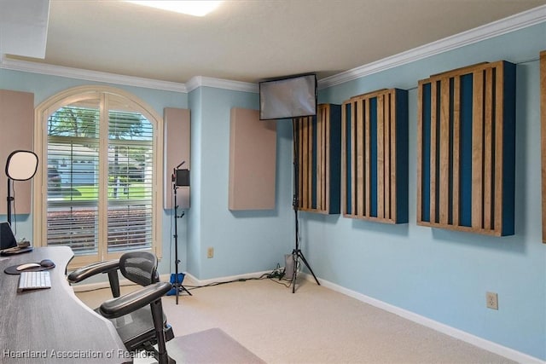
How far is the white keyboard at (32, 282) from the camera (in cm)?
180.0
